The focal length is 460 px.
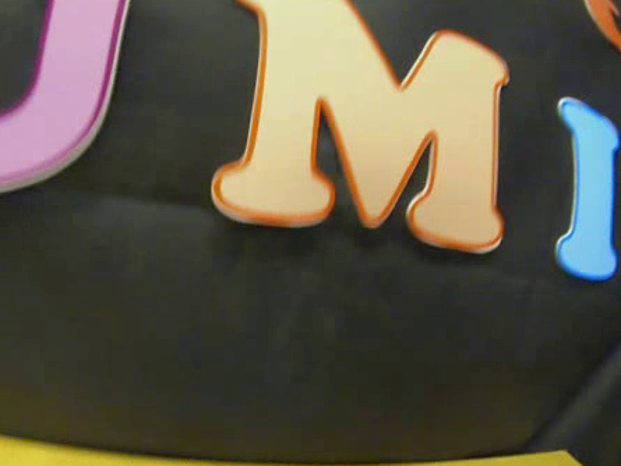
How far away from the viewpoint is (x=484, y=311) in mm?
479

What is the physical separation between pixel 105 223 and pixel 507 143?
423mm

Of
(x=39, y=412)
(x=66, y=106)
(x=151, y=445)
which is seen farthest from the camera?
(x=151, y=445)

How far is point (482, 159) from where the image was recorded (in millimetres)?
445

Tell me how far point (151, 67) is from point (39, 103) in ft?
0.324

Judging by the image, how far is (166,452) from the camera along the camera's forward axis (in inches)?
16.59

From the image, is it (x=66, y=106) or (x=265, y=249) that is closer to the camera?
(x=66, y=106)

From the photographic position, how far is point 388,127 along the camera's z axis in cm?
41.3

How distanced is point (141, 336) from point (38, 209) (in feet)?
0.544

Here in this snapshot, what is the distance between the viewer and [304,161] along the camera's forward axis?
39.4 cm

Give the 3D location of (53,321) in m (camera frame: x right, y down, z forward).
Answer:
(-0.234, 0.086, 0.351)

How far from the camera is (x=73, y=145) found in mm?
326

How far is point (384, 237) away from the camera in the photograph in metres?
0.430

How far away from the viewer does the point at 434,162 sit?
1.413 ft

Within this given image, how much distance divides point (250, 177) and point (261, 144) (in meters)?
0.035

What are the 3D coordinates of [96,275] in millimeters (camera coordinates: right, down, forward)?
(-186, 38, 357)

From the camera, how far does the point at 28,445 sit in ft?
1.191

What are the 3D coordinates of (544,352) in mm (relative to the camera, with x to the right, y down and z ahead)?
(339, 156, 544)

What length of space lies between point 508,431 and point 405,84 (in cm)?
54.2

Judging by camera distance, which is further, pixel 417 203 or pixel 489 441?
pixel 489 441

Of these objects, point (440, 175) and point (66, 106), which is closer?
point (66, 106)

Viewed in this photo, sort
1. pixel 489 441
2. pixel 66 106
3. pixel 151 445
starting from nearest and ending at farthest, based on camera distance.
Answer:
pixel 66 106 < pixel 151 445 < pixel 489 441

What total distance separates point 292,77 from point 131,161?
164 millimetres
